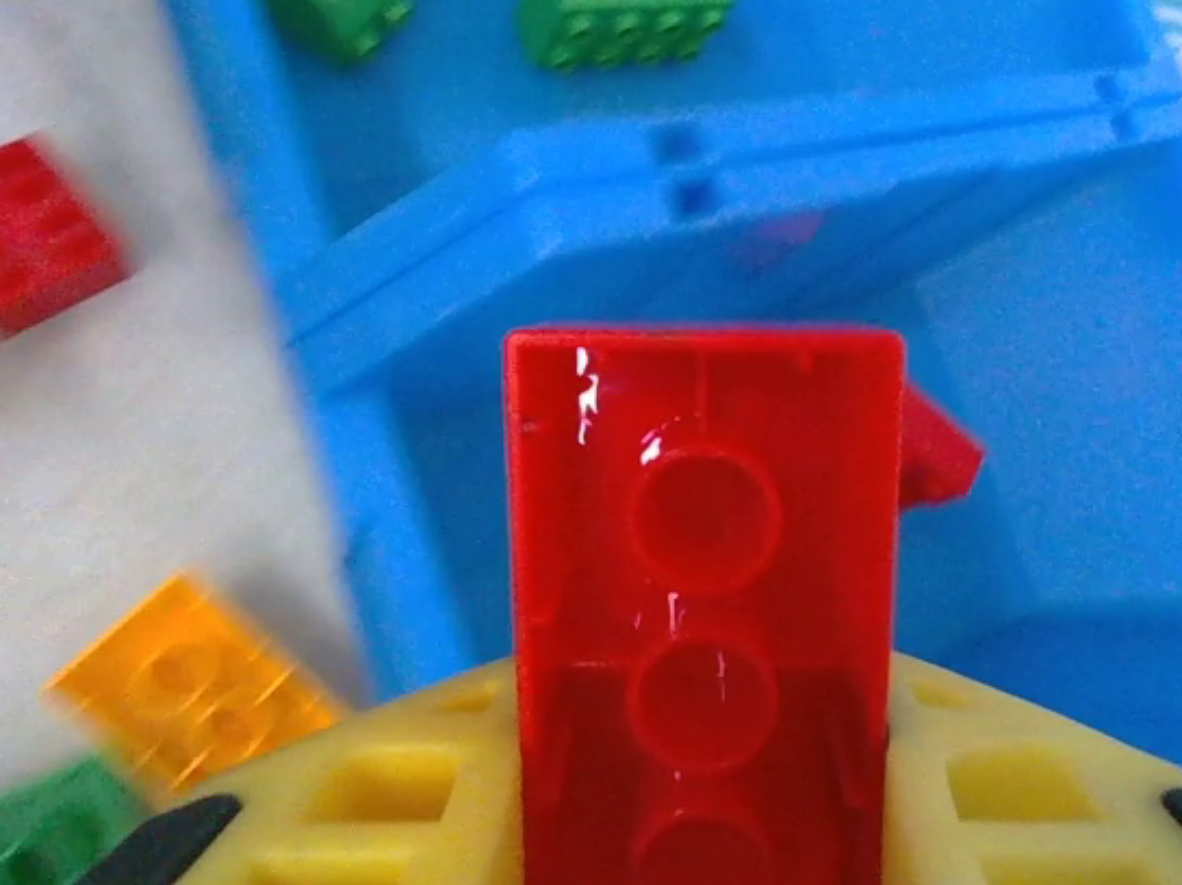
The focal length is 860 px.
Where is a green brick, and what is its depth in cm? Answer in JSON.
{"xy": [595, 7], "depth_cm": 24.6}
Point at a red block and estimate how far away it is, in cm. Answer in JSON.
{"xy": [705, 484], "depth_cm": 6.4}
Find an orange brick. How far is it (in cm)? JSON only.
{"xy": [185, 686], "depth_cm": 17.6}
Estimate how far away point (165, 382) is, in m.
0.205
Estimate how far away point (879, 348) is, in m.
0.063
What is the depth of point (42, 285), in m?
0.182
